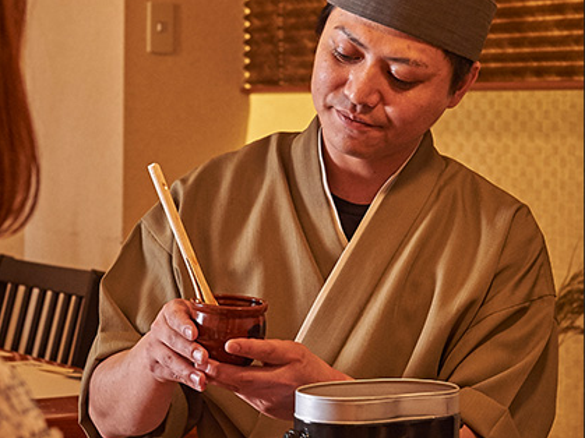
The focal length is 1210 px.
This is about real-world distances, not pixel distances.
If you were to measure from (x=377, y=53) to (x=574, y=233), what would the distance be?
127cm

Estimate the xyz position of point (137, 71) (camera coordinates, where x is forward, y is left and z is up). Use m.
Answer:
(3.25, 0.42, 0.40)

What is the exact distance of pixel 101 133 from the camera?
333 cm

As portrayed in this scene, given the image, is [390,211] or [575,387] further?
[575,387]

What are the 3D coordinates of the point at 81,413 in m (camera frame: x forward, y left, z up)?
(1.59, 0.28, -0.26)

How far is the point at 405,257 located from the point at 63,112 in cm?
206

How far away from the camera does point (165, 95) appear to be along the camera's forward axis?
3.31 meters

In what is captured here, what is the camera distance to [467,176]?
5.61ft

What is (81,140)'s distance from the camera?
3.40 meters

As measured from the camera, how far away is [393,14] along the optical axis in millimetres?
1578

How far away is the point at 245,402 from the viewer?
1.58 m

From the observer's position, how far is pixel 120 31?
10.6 feet

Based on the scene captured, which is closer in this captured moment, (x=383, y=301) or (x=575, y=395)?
(x=383, y=301)

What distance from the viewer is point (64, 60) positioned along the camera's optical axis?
346cm

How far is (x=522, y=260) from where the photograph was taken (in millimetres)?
1632

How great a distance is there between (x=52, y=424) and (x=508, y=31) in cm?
140

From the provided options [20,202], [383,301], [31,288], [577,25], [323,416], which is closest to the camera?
[20,202]

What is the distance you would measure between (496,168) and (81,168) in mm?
1209

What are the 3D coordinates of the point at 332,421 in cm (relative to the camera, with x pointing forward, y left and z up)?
(115, -4, -19)

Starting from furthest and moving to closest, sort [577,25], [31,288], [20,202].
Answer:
[31,288] > [577,25] > [20,202]

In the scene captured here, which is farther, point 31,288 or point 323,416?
point 31,288

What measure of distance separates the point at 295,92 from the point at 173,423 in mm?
1877

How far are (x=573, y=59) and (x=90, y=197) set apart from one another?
1.42 m
